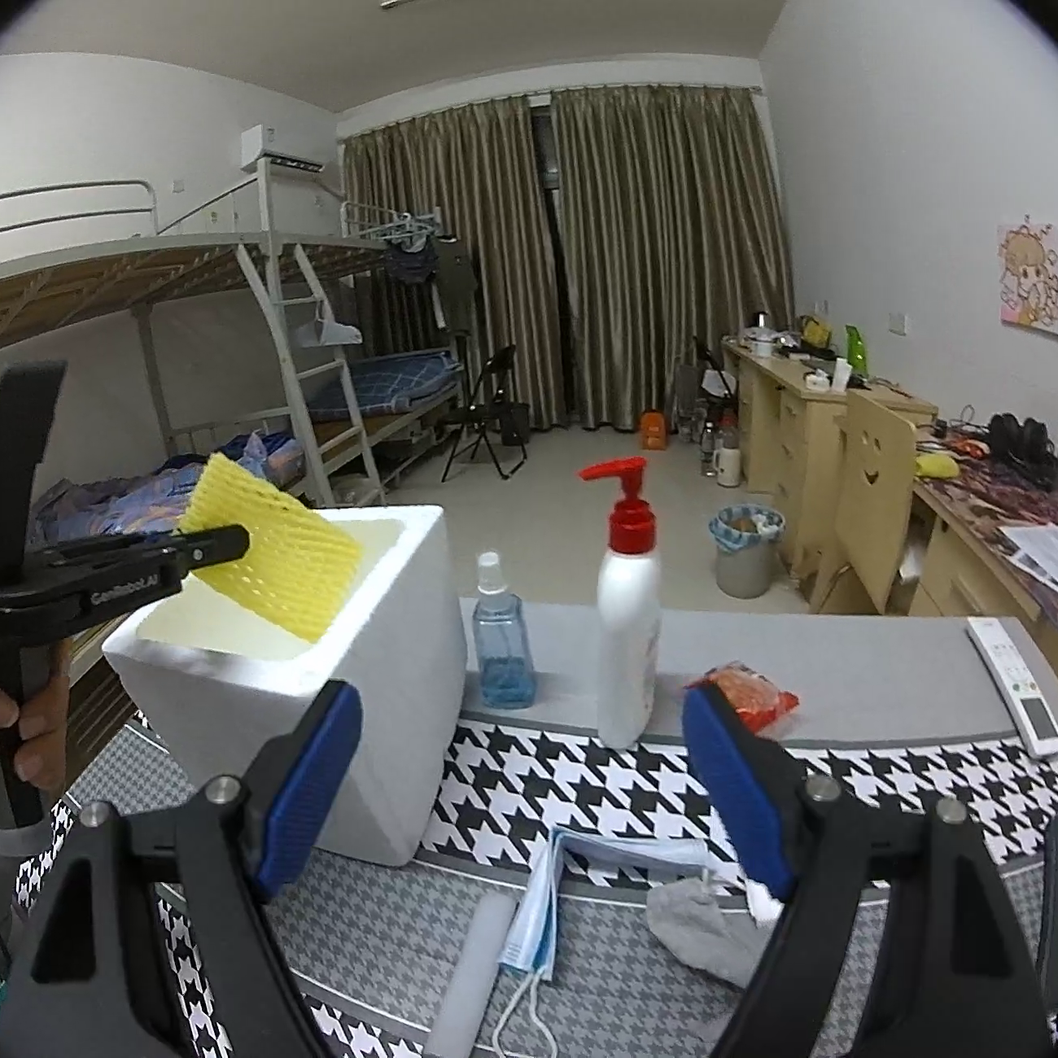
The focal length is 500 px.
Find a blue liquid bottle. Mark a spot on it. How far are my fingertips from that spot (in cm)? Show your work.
Where the fingertips would meet: pixel (525, 691), depth ≈ 12.9 cm
Blue liquid bottle: pixel (500, 644), depth ≈ 35.2 cm
Forward = object depth − fingertip depth = 35.2 − 12.9 = 22.3 cm
Right of the fingertips ≈ -1.6 cm
Down from the fingertips ≈ 2.8 cm
Distance = √(forward² + right² + down²) = √(22.3² + (-1.6)² + 2.8²) = 22.5 cm
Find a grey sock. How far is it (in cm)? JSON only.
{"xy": [700, 920], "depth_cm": 18.8}
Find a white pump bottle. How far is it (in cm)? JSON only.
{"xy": [627, 636], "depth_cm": 28.0}
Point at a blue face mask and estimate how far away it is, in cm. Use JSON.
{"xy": [533, 920], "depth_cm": 20.5}
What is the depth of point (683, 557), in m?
1.992
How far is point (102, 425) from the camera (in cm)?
167.7
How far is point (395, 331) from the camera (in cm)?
367.1
